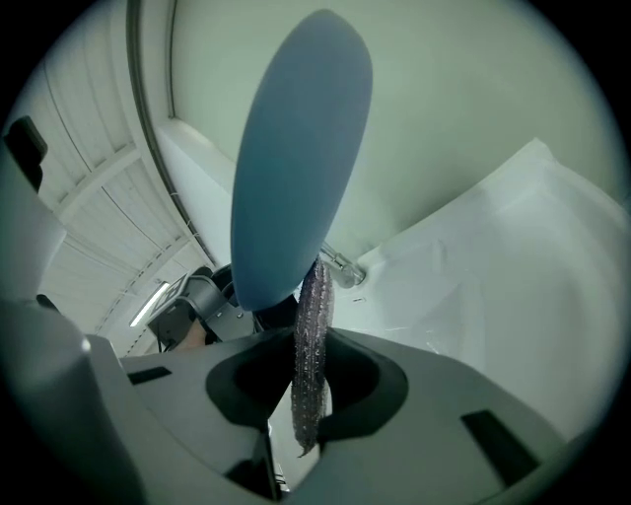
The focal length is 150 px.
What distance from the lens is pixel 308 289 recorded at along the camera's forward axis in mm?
98

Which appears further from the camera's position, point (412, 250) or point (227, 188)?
point (227, 188)

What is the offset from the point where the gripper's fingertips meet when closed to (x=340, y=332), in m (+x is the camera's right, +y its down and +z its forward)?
(0.026, -0.002, -0.019)

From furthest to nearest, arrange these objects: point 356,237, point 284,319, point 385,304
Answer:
point 356,237 > point 385,304 > point 284,319

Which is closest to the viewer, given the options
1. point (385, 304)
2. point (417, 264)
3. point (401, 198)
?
point (417, 264)

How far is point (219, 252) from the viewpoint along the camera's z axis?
6.326ft

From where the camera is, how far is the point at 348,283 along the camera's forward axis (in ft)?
1.211

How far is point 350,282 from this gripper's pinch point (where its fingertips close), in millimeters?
283

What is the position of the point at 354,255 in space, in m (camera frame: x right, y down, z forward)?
(0.202, 0.015, 0.680)

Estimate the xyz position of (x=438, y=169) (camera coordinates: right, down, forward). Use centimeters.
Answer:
(32.0, -21.1, 27.7)

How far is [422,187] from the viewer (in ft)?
1.091

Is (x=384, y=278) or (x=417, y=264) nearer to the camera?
(x=417, y=264)

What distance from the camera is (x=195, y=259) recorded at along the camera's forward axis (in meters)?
2.962

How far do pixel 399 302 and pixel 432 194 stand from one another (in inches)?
11.93

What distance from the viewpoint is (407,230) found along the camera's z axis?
315 mm

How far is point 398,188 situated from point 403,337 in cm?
40.1

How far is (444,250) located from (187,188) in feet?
5.362

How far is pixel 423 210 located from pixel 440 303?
278 millimetres

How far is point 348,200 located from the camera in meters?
0.504

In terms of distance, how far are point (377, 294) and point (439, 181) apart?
0.339m

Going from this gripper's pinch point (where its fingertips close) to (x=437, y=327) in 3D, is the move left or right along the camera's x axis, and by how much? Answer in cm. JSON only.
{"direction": "right", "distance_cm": 26.1}

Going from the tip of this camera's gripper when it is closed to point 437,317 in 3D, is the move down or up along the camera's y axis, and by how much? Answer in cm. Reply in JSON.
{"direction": "down", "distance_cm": 7.5}

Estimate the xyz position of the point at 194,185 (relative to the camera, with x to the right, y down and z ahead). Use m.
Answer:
(-0.838, -0.483, 0.858)

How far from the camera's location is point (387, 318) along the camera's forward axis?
13.41 inches

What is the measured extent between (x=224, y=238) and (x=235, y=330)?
1.362m

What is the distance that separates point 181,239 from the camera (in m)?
2.212
